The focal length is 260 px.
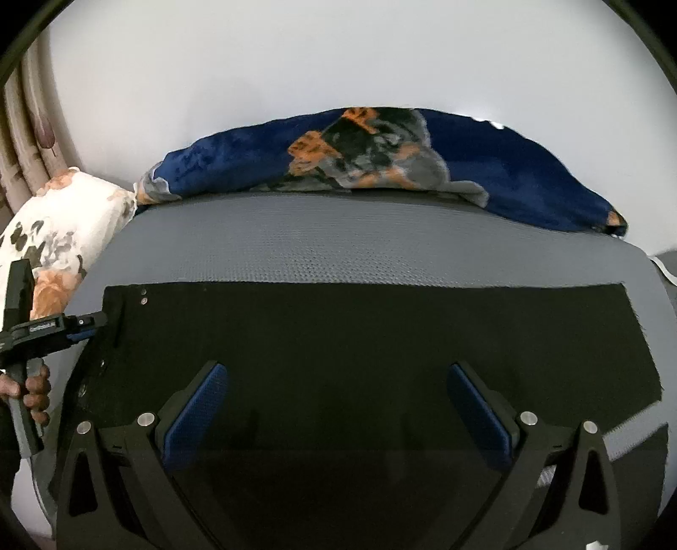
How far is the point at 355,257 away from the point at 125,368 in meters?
0.284

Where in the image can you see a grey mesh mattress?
[339,250]

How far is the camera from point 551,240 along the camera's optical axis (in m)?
0.282

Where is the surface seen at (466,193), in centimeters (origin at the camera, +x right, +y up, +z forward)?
(17.8, 13.0, 31.0)

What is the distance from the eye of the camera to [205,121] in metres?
0.383

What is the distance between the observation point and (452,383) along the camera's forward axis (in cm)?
10.3

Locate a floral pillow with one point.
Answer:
[64, 229]

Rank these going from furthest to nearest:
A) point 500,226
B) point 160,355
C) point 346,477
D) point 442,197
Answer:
point 442,197 > point 500,226 > point 160,355 > point 346,477

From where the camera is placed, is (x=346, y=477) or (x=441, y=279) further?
(x=441, y=279)

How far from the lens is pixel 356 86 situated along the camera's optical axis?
0.310 meters

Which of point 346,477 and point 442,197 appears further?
point 442,197

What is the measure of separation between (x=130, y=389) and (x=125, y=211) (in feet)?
1.446

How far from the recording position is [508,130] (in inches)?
10.82

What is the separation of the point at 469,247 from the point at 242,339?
0.886 ft

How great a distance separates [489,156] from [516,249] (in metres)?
0.129

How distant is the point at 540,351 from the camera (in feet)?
0.612

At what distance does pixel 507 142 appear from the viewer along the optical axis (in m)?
0.267

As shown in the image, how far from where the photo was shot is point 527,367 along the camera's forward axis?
0.588 feet

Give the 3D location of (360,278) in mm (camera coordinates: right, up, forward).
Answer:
(23, 10, 267)
